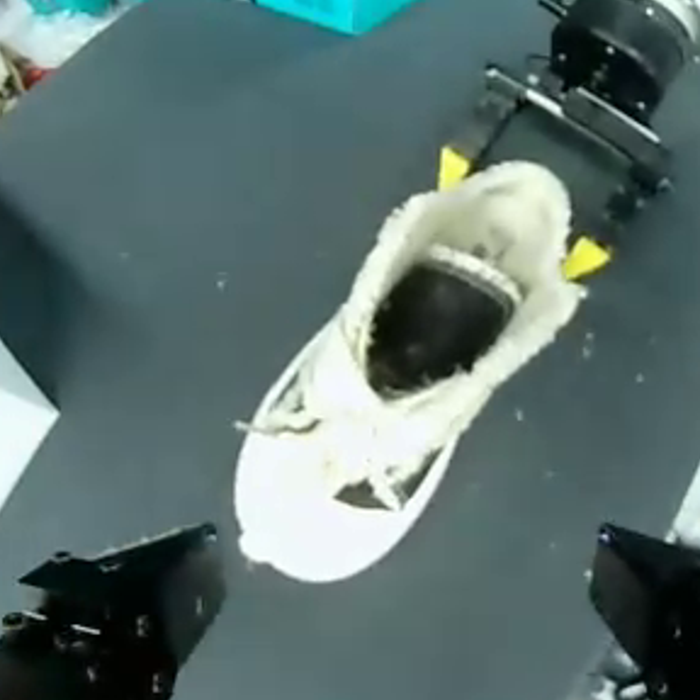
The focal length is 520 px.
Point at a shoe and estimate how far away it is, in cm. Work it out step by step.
Pixel: (458, 295)
Edge pixels: (335, 315), (470, 419)
Apparent size = √((470 − 335)² + (419 − 315)²) = 170 px
True size ≈ 7.0 cm
Depth = focal length × true size / apparent size = 520 × 7.0 / 170 = 21.4 cm
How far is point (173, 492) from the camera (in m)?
0.266
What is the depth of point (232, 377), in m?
0.289
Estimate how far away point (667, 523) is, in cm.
27.7
